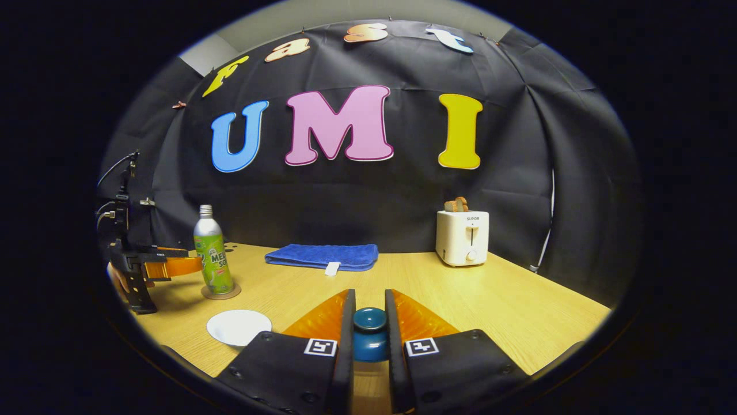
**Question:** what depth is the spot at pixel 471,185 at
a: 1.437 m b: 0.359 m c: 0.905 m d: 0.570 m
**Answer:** d

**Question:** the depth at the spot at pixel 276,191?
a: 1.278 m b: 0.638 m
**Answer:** b

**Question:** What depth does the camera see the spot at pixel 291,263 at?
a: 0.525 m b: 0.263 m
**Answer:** a

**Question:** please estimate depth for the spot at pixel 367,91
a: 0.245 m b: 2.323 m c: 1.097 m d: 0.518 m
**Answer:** d

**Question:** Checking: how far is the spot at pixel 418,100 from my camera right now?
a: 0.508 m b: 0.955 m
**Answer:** a

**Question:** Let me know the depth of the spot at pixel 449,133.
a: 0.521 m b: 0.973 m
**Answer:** a

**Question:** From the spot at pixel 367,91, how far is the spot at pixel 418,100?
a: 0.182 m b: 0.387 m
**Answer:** a

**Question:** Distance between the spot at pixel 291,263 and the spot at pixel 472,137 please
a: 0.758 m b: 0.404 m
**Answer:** a

